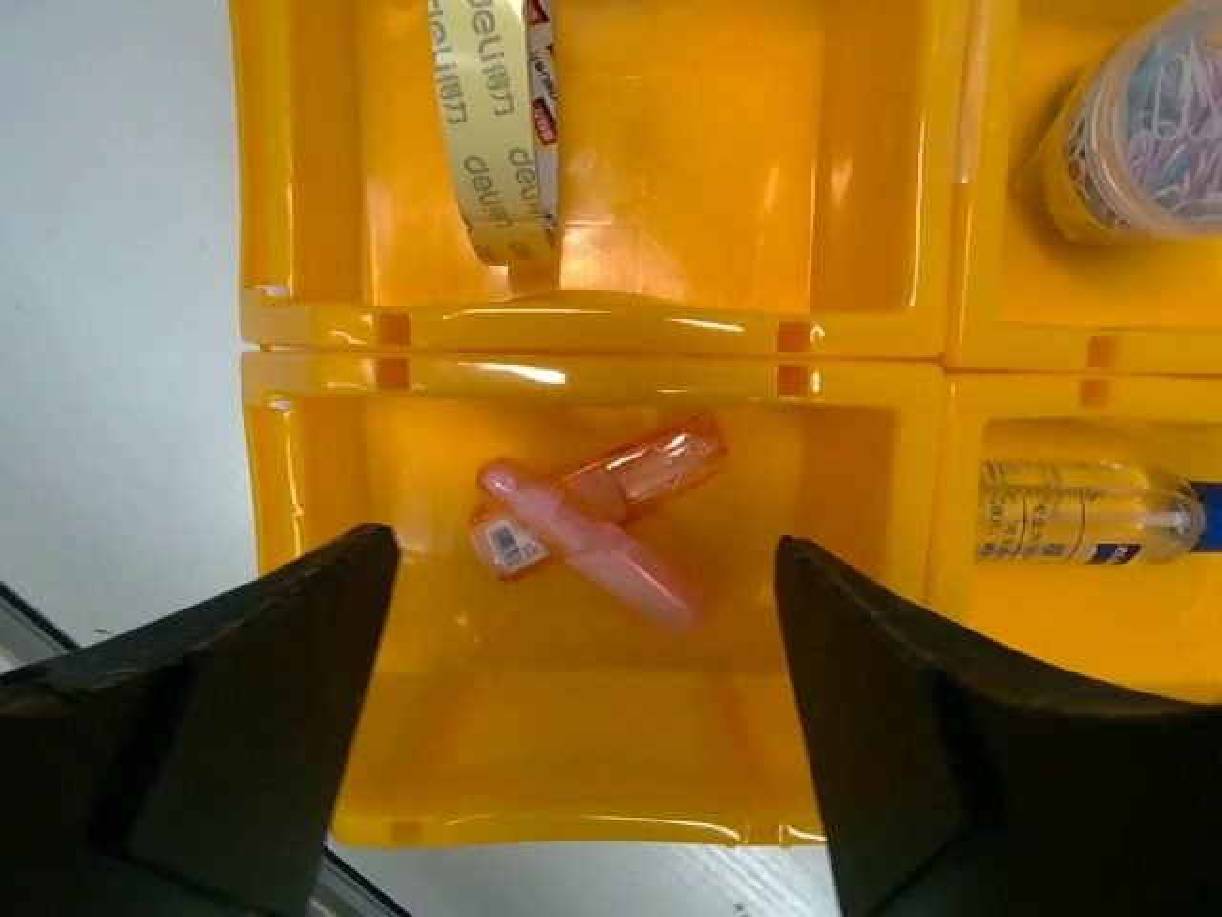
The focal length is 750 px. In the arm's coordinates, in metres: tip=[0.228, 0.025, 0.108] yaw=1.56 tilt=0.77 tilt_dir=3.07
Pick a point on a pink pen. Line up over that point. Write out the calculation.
Pink pen: pixel (592, 543)
Going straight down, the gripper lands at: (576, 488)
Gap right in the picture ≈ 0.005 m
Gap up in the picture ≈ -0.016 m
Picture right, in the arm's axes = (cos(yaw), sin(yaw)) = (cos(1.56), sin(1.56)) = (0.011, 1.000)
Picture up, in the arm's axes = (-sin(yaw), cos(yaw)) = (-1.000, 0.011)
Move = gap right * picture right + gap up * picture up = 0.005 * (0.011, 1.000) + (-0.016) * (-1.000, 0.011) = (0.016, 0.005) m
Target = tip + move = (0.228, 0.025) + (0.016, 0.005) = (0.244, 0.030) m
Length of the move = sqrt(0.016^2 + 0.005^2) = 0.017 m
Lined up to begin with (within 0.02 m)? 0.017 < 0.02, so yes
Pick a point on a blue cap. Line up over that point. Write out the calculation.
Blue cap: pixel (1211, 491)
Going straight down, the gripper lands at: (576, 488)
Gap right in the picture ≈ 0.195 m
Gap up in the picture ≈ 0.001 m
Picture right, in the arm's axes = (cos(yaw), sin(yaw)) = (cos(1.56), sin(1.56)) = (0.011, 1.000)
Picture up, in the arm's axes = (-sin(yaw), cos(yaw)) = (-1.000, 0.011)
Move = gap right * picture right + gap up * picture up = 0.195 * (0.011, 1.000) + 0.001 * (-1.000, 0.011) = (0.001, 0.195) m
Target = tip + move = (0.228, 0.025) + (0.001, 0.195) = (0.229, 0.220) m
Length of the move = sqrt(0.001^2 + 0.195^2) = 0.195 m
Lined up to begin with (within 0.02 m)? 0.195 >= 0.02, so no
